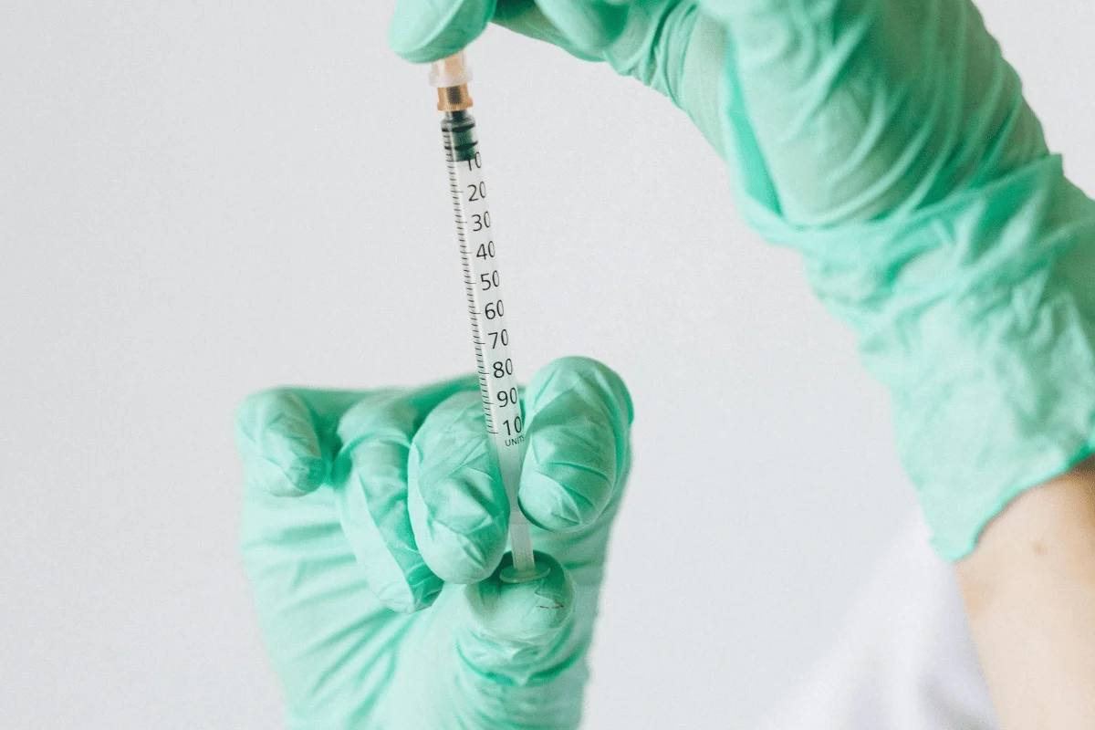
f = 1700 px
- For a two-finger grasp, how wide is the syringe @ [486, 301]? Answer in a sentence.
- Side to side, the width of the syringe @ [486, 301] is about 0.7 cm.
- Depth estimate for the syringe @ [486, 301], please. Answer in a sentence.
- From the viewpoint of this photo, the syringe @ [486, 301] is 31.7 cm away.
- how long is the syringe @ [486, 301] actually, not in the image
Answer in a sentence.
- At its longest, the syringe @ [486, 301] measures roughly 9.8 cm.
